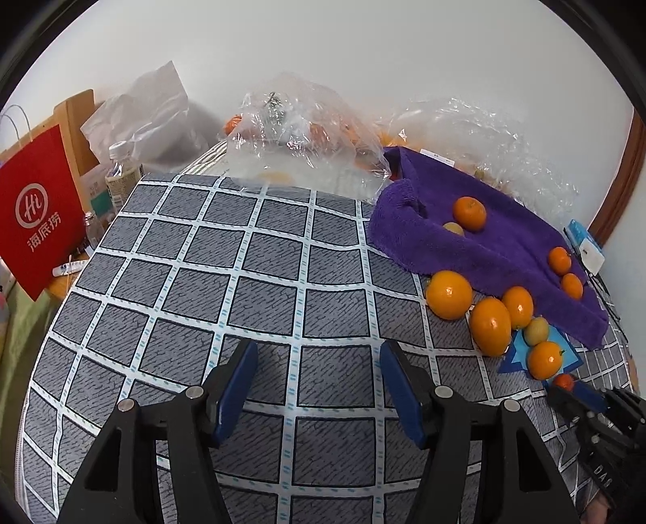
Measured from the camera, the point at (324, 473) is 0.084 m away.
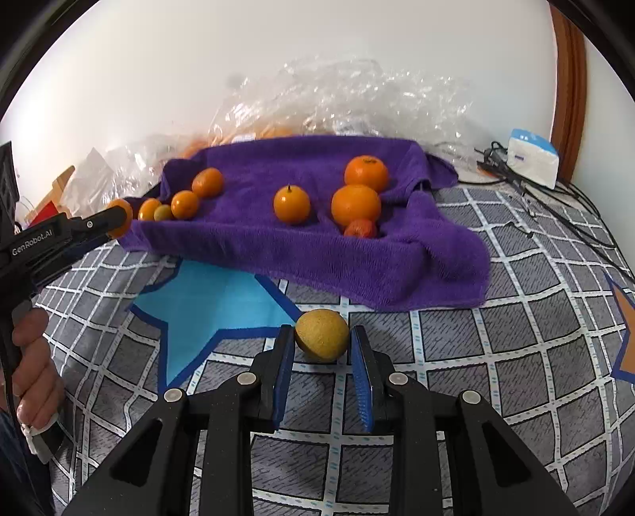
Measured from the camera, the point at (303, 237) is 0.142 m away.
